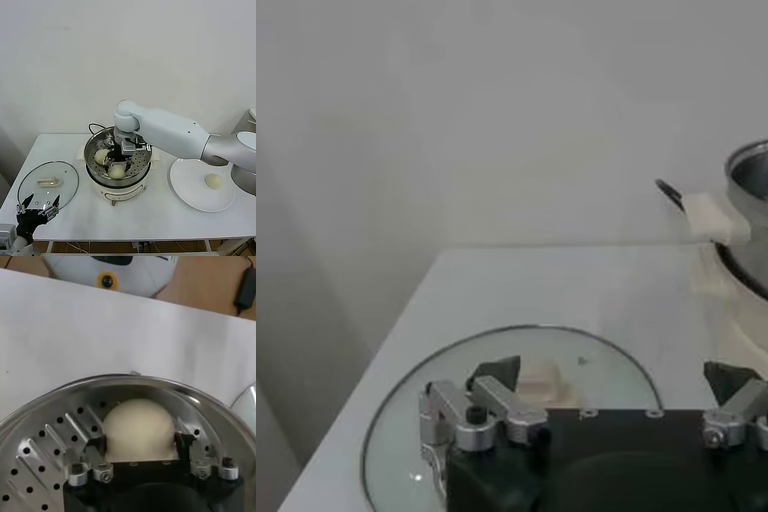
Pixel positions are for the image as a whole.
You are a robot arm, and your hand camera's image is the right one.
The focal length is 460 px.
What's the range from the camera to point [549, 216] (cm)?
About 73.3 centimeters from the camera.
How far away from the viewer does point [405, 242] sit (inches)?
Looks like 31.2 inches.
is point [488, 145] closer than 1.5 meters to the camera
yep
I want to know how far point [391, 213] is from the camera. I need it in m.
It's 0.772 meters away.
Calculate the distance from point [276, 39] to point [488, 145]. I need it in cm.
Approximately 30.7 centimeters.
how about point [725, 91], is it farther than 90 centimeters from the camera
nope
